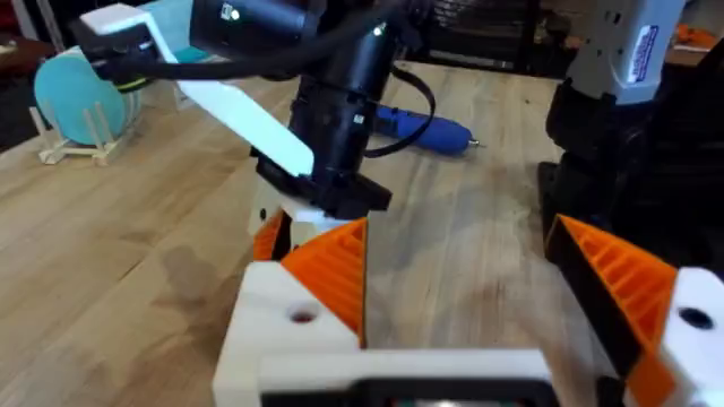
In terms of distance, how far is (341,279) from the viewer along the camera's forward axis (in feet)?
0.511

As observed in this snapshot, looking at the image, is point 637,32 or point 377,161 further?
point 377,161

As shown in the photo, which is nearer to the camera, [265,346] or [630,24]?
[265,346]

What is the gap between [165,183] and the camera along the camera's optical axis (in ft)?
1.666

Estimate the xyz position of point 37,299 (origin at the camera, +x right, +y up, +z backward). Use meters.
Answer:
(-0.279, -0.079, -0.358)

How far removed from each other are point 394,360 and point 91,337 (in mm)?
324

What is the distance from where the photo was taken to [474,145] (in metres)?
0.615

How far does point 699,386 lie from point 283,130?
0.211 meters

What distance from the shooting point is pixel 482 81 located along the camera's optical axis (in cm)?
83.9

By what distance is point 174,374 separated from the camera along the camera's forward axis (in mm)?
305

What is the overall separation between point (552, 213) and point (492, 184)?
0.090 meters

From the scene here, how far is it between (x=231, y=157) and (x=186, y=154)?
0.206ft

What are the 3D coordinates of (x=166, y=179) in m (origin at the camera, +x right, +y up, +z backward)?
(-0.240, 0.036, -0.515)

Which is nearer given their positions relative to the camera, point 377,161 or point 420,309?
point 420,309

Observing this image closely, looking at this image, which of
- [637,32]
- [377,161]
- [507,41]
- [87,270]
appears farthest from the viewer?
[507,41]

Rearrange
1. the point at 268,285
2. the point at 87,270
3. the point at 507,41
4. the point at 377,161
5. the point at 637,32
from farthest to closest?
1. the point at 507,41
2. the point at 377,161
3. the point at 87,270
4. the point at 637,32
5. the point at 268,285

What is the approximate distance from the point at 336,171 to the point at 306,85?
2.34 inches

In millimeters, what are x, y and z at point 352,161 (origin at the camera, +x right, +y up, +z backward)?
(-4, 32, -280)

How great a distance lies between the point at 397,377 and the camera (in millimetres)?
100

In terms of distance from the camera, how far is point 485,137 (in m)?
0.637

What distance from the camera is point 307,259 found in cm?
16.3

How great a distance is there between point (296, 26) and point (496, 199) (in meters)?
0.347

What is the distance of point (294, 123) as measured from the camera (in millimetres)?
278
